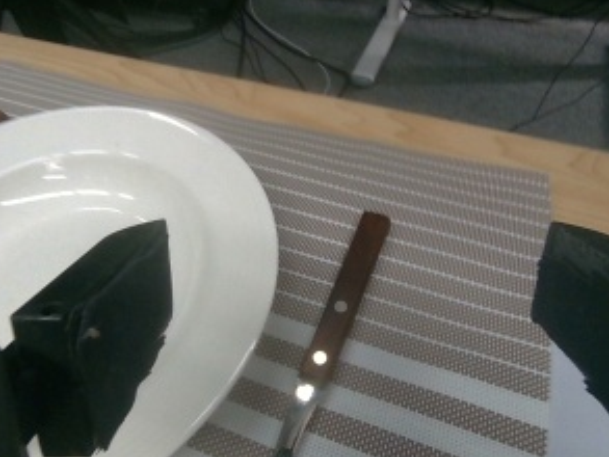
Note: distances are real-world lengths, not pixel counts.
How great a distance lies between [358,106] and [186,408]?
259mm

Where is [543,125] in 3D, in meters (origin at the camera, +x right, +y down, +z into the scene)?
(0.657, -0.283, 1.228)

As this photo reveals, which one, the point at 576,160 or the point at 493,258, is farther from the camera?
the point at 576,160

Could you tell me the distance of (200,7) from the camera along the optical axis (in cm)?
147.4

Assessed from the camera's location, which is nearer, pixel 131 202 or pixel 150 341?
pixel 150 341

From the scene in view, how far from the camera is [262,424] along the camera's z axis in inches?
7.52

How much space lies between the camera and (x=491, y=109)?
4.165 ft

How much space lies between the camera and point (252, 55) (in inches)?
57.41

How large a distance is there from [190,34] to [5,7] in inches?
20.19

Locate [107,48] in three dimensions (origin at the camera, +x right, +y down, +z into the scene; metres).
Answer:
(-0.598, -0.546, 1.359)

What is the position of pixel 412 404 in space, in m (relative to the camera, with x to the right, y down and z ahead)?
(0.047, 0.076, 0.195)

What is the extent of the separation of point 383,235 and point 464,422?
0.314 feet

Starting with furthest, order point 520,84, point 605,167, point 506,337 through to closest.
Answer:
point 520,84 → point 605,167 → point 506,337

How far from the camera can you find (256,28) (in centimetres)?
155.3

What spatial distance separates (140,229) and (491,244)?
20.7 cm

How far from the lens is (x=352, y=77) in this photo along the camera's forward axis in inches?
53.18

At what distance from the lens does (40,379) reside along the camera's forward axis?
0.063 metres

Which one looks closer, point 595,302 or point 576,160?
point 595,302

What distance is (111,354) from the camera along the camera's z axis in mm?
69

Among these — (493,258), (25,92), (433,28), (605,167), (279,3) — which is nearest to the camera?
(493,258)

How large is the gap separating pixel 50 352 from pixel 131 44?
1.531 meters

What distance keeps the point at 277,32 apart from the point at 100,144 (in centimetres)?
143.3

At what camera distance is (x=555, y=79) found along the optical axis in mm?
1344
